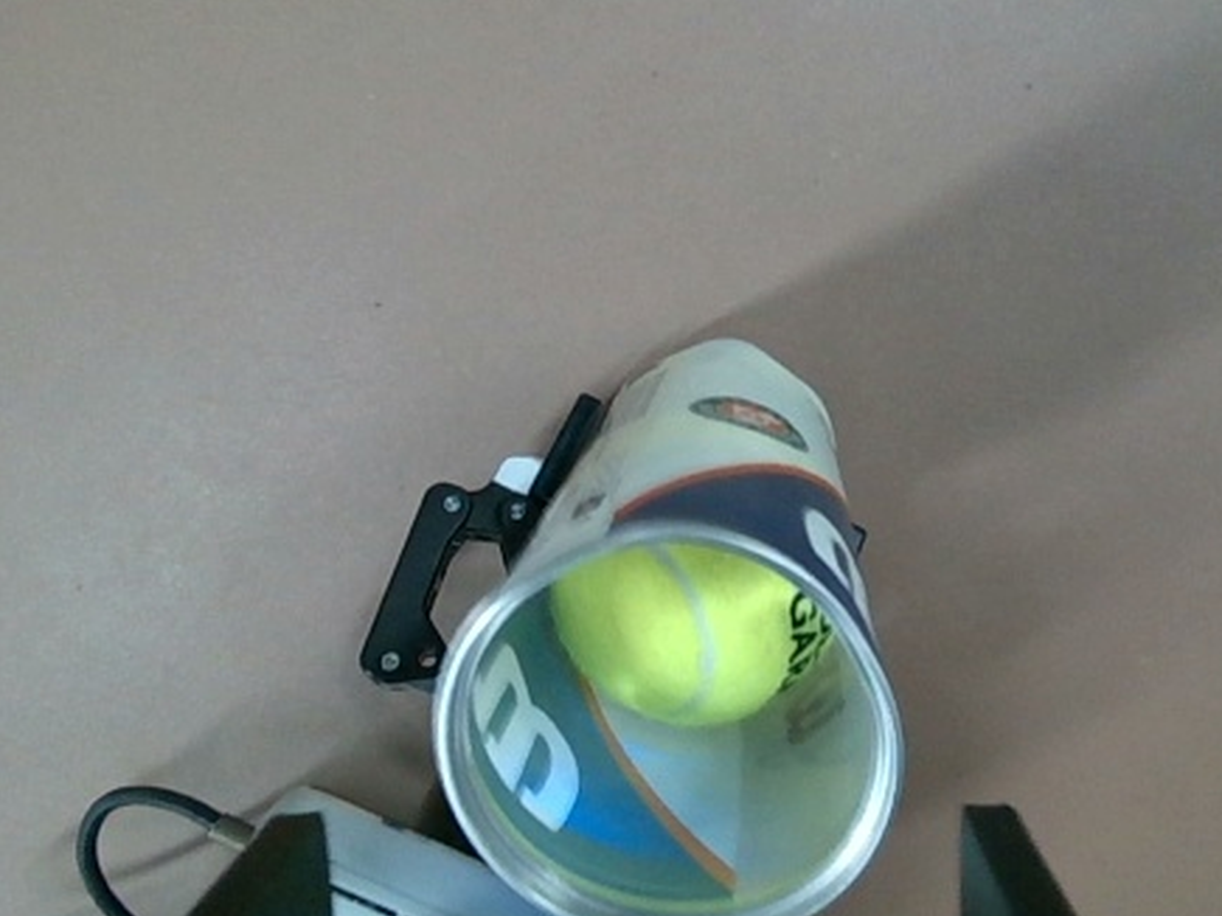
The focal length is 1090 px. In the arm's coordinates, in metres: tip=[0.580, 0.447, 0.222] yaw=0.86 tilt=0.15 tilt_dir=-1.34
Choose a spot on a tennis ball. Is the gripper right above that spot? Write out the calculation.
Tennis ball: at (681, 627)
Going straight down, the gripper lands at: (698, 620)
Offset right in the picture ≈ -0.004 m
Offset up in the picture ≈ -0.003 m
Picture right, in the arm's axes = (cos(yaw), sin(yaw)) = (cos(0.86), sin(0.86)) = (0.652, 0.758)
Picture up, in the arm's axes = (-sin(yaw), cos(yaw)) = (-0.758, 0.652)
Move = offset right × picture right + offset up × picture up = -0.004 × (0.652, 0.758) + (-0.003) × (-0.758, 0.652) = (0.000, -0.005) m
Goal = tip + move = (0.580, 0.447) + (0.000, -0.005) = (0.580, 0.442) m
Distance to move = √(0.000² + (-0.005)²) = 0.005 m
Lined up (within 0.02 m)? 0.005 < 0.02, so yes
